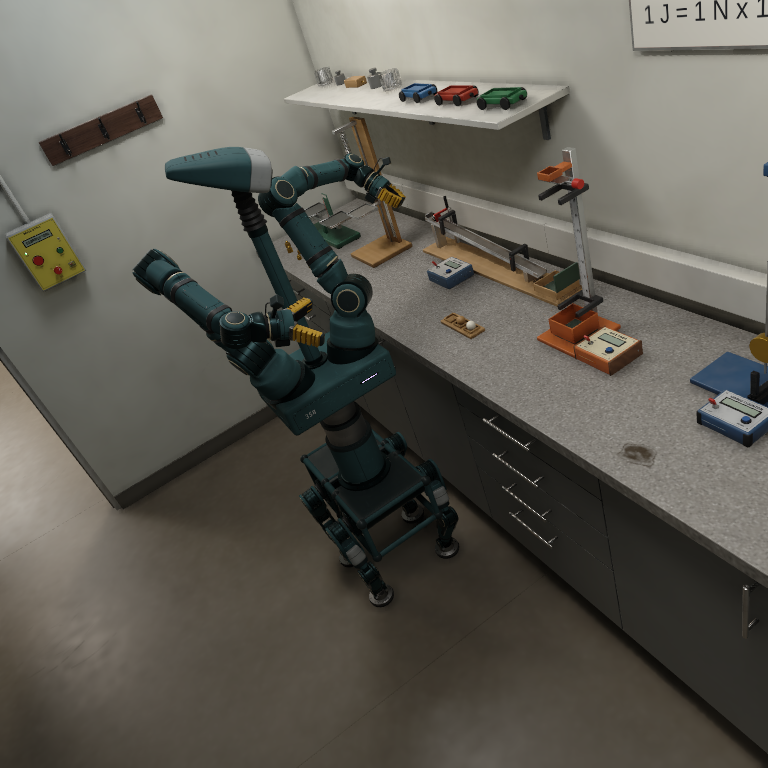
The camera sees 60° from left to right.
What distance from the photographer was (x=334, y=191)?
3.419 meters

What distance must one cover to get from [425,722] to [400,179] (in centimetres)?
215.1

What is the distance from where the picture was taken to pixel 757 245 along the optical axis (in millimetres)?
1613

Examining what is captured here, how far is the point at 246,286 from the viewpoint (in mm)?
3375

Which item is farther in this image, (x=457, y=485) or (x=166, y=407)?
(x=166, y=407)

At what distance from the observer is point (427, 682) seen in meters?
2.234

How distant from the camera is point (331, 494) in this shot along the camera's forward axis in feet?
7.790

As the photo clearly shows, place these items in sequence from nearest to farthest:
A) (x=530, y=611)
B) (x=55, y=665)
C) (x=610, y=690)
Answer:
(x=610, y=690) < (x=530, y=611) < (x=55, y=665)

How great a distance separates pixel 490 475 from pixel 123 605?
5.811 ft

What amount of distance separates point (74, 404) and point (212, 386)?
661 millimetres

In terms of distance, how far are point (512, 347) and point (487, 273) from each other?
0.467 meters

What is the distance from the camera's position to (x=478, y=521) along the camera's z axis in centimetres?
271.8

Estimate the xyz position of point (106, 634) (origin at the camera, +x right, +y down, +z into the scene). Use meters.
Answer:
(-1.174, 1.060, 2.833)

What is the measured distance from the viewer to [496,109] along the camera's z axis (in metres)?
1.880

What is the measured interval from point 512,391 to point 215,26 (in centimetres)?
213.8

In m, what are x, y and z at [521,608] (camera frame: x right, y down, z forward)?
(0.482, 0.787, 2.348)

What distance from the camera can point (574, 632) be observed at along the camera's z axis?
87.39 inches

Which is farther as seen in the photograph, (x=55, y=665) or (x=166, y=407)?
(x=166, y=407)

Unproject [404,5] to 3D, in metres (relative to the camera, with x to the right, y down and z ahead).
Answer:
(0.070, -1.299, 2.298)

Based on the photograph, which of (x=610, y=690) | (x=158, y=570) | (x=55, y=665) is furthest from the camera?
(x=158, y=570)

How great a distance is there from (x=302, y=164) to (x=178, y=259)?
2.496 ft

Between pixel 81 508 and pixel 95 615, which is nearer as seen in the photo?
pixel 95 615

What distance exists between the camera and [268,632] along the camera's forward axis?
8.499 ft
